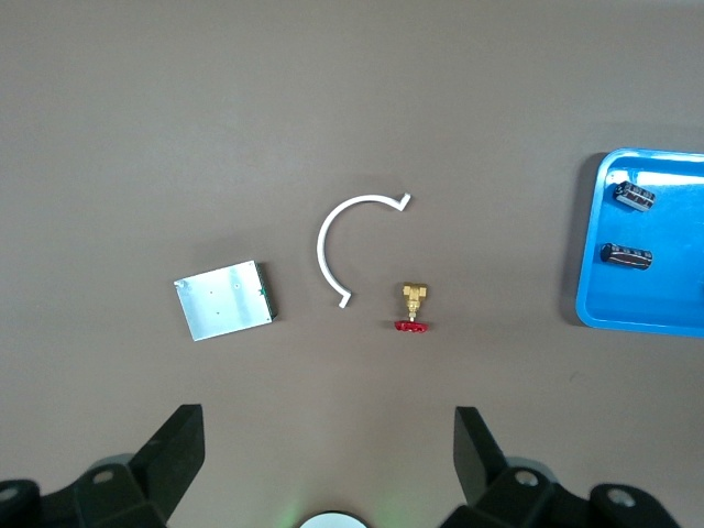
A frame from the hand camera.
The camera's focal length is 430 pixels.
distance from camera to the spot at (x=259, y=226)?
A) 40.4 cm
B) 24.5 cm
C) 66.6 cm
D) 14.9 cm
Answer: C
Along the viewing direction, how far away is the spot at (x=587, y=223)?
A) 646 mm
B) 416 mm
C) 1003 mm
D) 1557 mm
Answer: A
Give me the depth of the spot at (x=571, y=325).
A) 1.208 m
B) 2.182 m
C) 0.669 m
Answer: C
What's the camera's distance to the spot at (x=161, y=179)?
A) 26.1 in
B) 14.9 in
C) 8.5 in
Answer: A
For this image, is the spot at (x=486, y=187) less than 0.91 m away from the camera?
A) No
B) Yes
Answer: B
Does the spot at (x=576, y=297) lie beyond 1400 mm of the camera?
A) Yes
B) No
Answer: B
